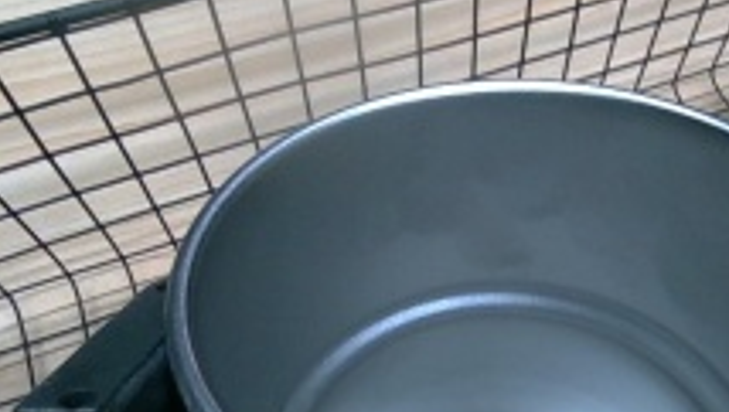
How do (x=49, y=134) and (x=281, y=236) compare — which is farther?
(x=49, y=134)

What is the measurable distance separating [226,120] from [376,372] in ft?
0.388

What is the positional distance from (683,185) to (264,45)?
163 millimetres

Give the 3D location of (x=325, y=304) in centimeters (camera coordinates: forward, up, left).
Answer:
(10.2, -1.4, 0.5)

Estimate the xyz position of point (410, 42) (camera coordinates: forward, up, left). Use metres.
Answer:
(0.230, 0.049, -0.015)

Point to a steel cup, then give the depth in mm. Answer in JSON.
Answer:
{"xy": [539, 369], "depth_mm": 120}

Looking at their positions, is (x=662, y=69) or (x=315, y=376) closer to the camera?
(x=315, y=376)

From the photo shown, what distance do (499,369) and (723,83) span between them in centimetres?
13.8

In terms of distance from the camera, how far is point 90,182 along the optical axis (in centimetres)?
20.6

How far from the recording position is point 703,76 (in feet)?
0.701

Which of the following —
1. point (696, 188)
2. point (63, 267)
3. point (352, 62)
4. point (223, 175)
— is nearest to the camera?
point (696, 188)

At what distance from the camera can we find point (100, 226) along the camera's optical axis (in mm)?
172

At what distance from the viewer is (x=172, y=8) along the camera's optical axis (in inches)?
9.60

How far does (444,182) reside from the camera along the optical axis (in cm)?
10.2

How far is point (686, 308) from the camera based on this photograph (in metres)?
0.097

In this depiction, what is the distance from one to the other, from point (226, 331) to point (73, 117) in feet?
0.510

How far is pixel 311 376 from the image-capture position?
0.341ft

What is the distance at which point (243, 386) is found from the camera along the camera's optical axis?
8.7 centimetres
